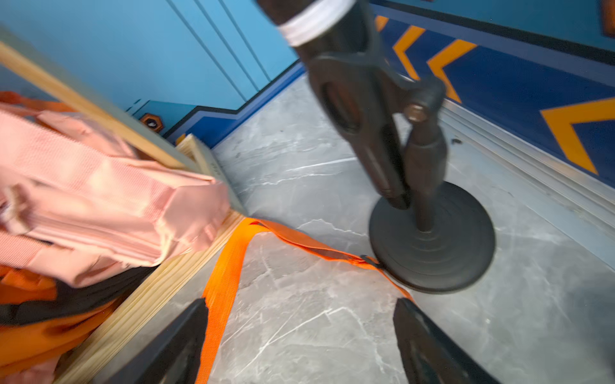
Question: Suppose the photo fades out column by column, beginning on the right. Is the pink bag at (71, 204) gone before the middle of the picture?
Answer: No.

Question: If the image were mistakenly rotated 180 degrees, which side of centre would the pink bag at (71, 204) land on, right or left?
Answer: Right.

